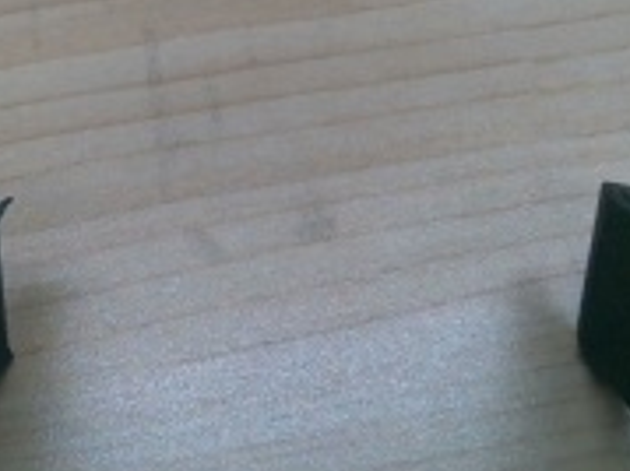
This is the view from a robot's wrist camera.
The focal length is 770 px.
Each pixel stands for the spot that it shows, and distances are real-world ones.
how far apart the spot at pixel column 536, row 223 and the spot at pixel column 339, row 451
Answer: 0.047 m
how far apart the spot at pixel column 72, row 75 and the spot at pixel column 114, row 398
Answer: 0.055 m
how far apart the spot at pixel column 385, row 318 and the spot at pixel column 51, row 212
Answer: 0.053 m
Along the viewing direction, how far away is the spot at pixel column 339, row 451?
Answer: 0.105 m
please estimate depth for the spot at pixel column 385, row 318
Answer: 0.114 m
